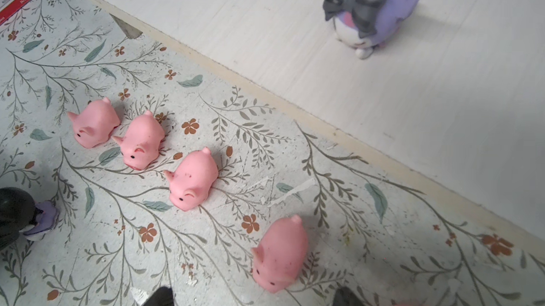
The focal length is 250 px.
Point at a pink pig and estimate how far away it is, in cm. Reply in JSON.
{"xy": [279, 252], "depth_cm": 15.7}
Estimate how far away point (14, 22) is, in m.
0.36
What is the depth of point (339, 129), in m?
0.14
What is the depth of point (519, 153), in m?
0.11
